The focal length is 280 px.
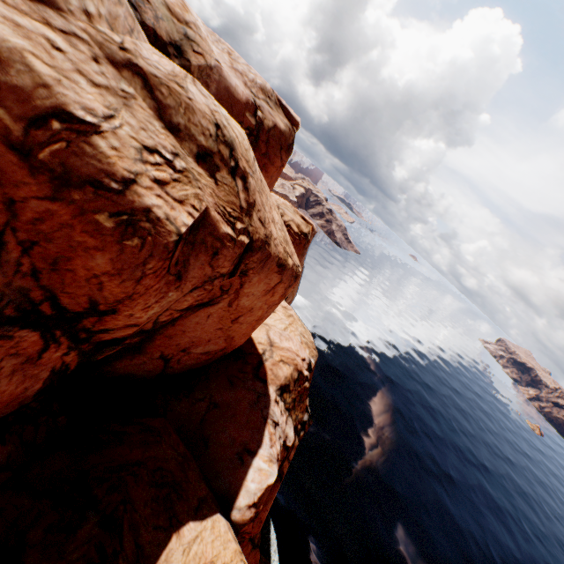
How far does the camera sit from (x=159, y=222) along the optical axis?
705 centimetres

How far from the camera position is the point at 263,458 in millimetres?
15586

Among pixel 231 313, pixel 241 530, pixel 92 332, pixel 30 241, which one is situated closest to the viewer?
pixel 30 241

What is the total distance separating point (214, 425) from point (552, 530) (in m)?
90.7

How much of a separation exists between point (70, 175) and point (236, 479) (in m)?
15.3

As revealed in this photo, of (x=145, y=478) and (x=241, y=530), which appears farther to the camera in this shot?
(x=241, y=530)

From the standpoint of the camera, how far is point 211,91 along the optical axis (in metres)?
13.2

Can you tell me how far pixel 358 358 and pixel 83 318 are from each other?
2462 inches

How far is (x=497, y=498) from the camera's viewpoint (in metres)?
57.1

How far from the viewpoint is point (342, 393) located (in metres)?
49.9

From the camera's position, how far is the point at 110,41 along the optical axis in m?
7.41

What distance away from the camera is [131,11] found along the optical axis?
27.8 ft

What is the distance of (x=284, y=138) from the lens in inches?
761

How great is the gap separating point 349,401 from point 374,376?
14.9m

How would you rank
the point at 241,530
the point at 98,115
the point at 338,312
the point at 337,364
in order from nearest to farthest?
1. the point at 98,115
2. the point at 241,530
3. the point at 337,364
4. the point at 338,312

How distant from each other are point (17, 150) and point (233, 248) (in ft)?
19.4

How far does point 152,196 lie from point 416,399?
248 ft

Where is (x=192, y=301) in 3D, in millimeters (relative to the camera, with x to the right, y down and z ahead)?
(-3306, 733, 10422)

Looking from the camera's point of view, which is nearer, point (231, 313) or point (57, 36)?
point (57, 36)

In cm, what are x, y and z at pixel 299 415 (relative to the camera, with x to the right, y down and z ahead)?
(125, 968, 2044)

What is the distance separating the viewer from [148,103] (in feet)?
26.6

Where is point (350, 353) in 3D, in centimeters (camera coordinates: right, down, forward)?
(1517, 1596, 6266)

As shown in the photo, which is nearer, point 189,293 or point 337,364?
point 189,293
